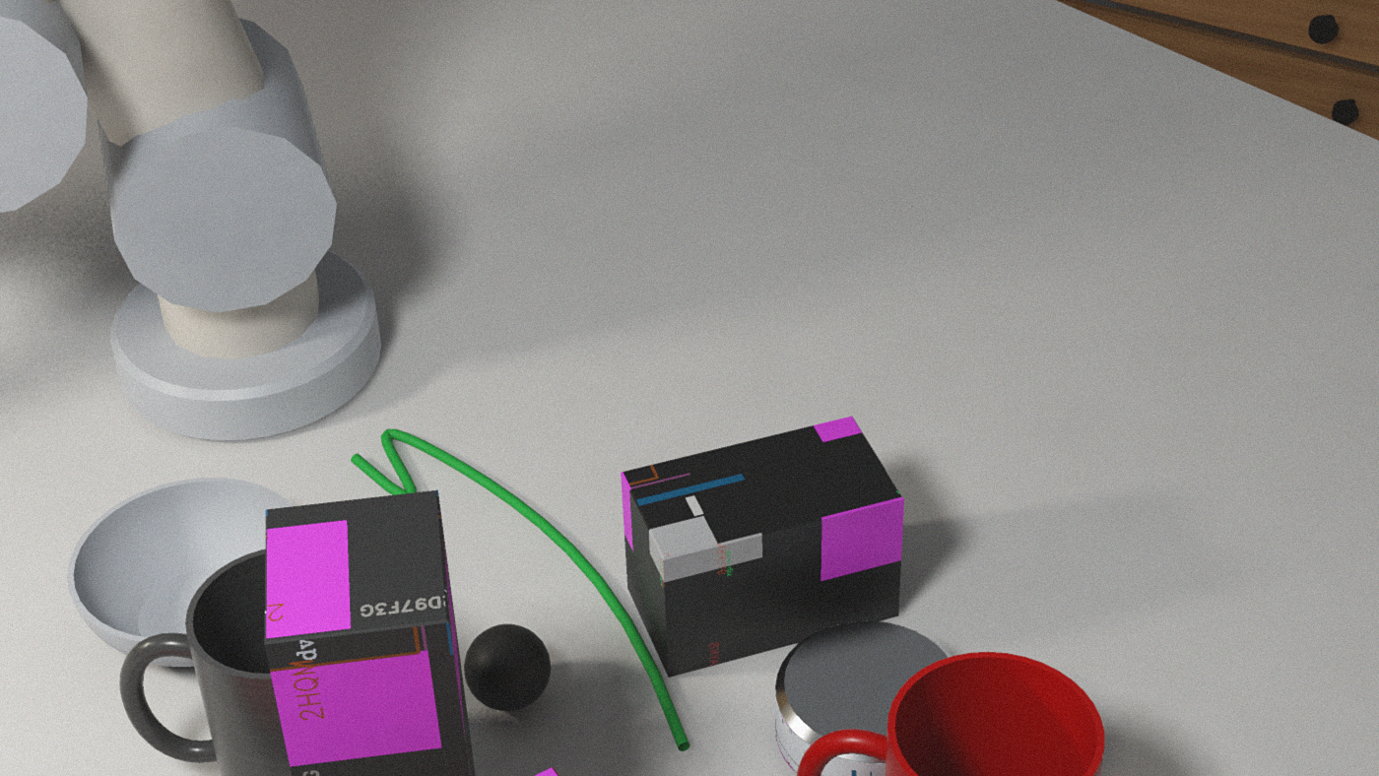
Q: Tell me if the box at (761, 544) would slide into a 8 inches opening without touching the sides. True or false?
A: true
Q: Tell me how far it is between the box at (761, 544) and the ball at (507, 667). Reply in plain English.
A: Close to 5.0 inches.
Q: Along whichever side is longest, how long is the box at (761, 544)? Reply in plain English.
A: About 5.4 inches.
